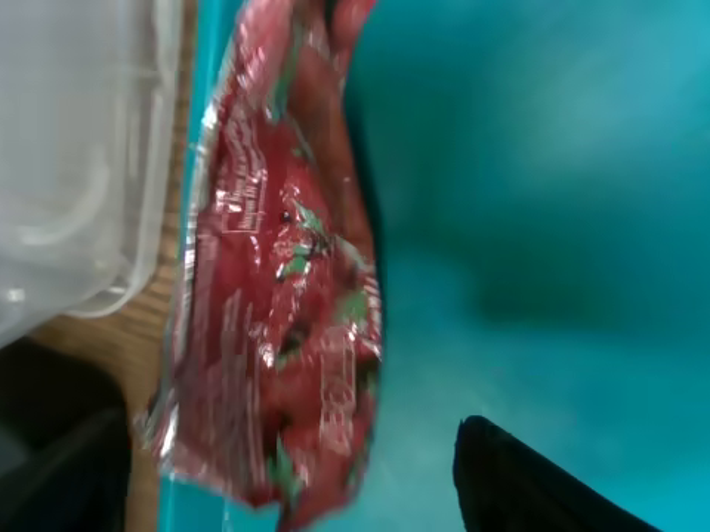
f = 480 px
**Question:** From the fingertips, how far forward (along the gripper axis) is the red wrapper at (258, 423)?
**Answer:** I'd say 0.6 in.

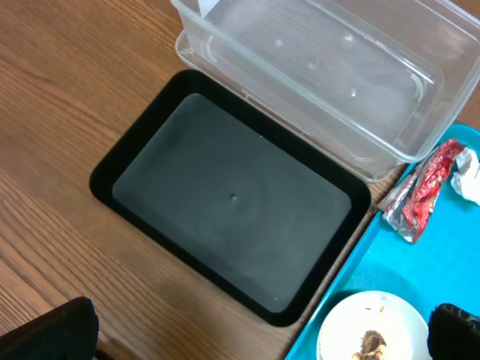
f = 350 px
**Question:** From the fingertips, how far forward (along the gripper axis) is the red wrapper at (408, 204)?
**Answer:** I'd say 11.3 in.

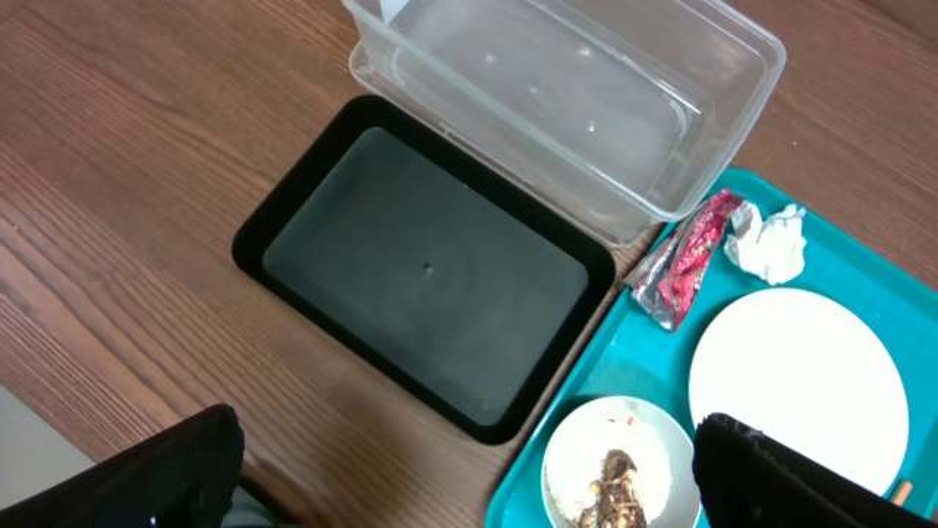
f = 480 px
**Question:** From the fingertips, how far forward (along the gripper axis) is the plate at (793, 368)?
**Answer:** I'd say 10.1 in.

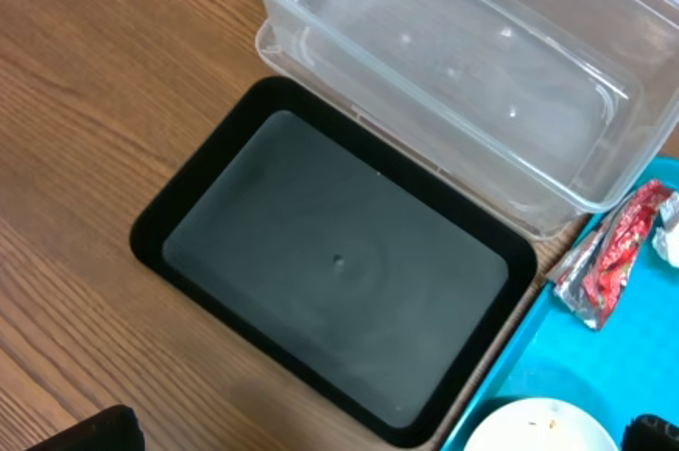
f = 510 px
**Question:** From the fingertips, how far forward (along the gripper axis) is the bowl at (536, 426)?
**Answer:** I'd say 8.6 in.

